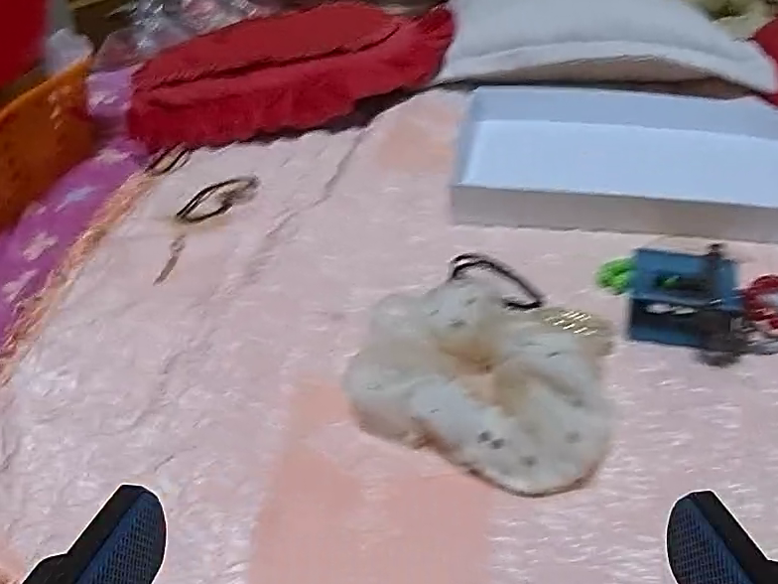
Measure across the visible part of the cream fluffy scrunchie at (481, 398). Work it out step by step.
Actual span ≈ 12.3 cm
Edges: (369, 334), (609, 434)
Span in the image = √((609 − 369)² + (434 − 334)²) = 260 px
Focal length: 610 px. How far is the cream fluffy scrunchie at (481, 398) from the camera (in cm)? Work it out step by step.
Depth = focal length × actual span / span in the image = 610 × 12.3 / 260 = 28.9 cm
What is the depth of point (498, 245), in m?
0.405
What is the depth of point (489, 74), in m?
0.616
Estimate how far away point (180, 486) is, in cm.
27.3
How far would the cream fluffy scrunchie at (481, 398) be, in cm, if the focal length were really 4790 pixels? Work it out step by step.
Depth = focal length × actual span / span in the image = 4790 × 12.3 / 260 = 226.6 cm
